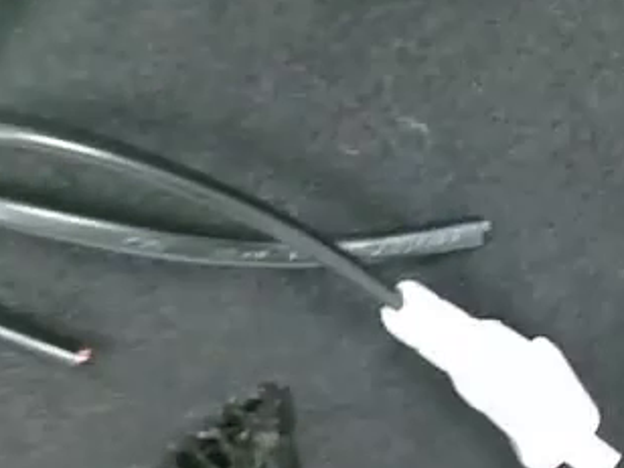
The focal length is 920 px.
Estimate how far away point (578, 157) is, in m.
0.156
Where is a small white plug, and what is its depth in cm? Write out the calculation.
Position in the image: (513, 377)
Edges: (474, 407), (543, 338)
Apparent span = √((543 − 474)² + (407 − 338)²) = 98 px
True span ≈ 1.8 cm
Depth = focal length × true span ÷ apparent span = 920 × 1.8 ÷ 98 = 16.9 cm
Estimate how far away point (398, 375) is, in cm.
16.9
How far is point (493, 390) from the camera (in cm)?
16.2
